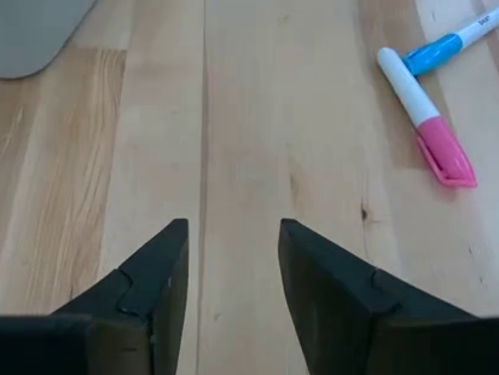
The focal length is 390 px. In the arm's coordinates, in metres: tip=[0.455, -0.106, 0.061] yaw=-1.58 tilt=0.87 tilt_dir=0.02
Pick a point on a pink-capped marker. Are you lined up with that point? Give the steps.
Pink-capped marker: at (437, 143)
Where the gripper would land if it went straight down: (229, 292)
Offset right in the image ≈ 0.103 m
Offset up in the image ≈ 0.069 m
Image right, in the arm's axes = (cos(yaw), sin(yaw)) = (cos(-1.58), sin(-1.58)) = (-0.009, -1.000)
Image up, in the arm's axes = (-sin(yaw), cos(yaw)) = (1.000, -0.009)
Move = offset right · image right + offset up · image up = 0.103 · (-0.009, -1.000) + 0.069 · (1.000, -0.009) = (0.068, -0.104) m
Target = tip + move = (0.455, -0.106) + (0.068, -0.104) = (0.523, -0.210) m
Distance to move = √(0.068² + (-0.104)²) = 0.124 m
Lined up (within 0.02 m)? 0.124 ≥ 0.02, so no
